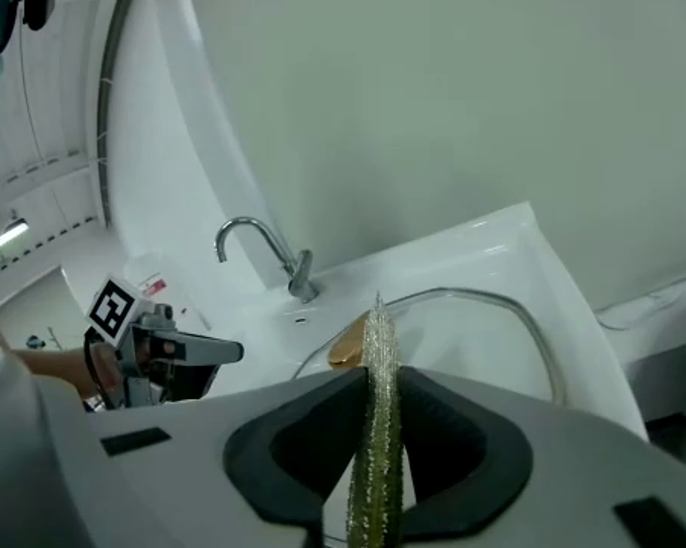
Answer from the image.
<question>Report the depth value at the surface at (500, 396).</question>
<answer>62 millimetres</answer>
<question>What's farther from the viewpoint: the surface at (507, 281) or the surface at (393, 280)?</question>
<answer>the surface at (393, 280)</answer>
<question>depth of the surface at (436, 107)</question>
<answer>400 millimetres</answer>
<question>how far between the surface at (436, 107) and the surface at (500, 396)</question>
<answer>552 millimetres</answer>
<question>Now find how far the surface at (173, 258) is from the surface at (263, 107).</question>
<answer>1071 millimetres</answer>
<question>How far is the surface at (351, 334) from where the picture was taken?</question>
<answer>210 millimetres</answer>
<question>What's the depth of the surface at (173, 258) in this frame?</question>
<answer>1258 millimetres</answer>
